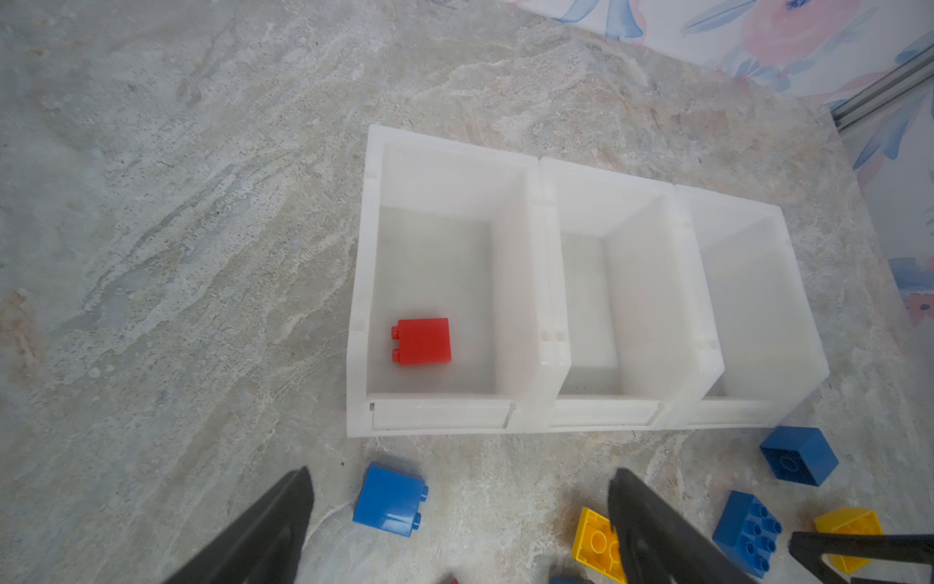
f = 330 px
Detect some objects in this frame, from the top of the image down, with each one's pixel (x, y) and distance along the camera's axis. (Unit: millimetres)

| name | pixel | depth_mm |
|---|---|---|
| white plastic bin | [452, 230] | 288 |
| red toy block | [424, 341] | 241 |
| white plastic bin | [644, 344] | 274 |
| white plastic bin | [774, 355] | 287 |
| blue toy block | [803, 455] | 288 |
| blue toy block | [389, 501] | 210 |
| blue toy block | [746, 532] | 268 |
| yellow toy block | [596, 545] | 229 |

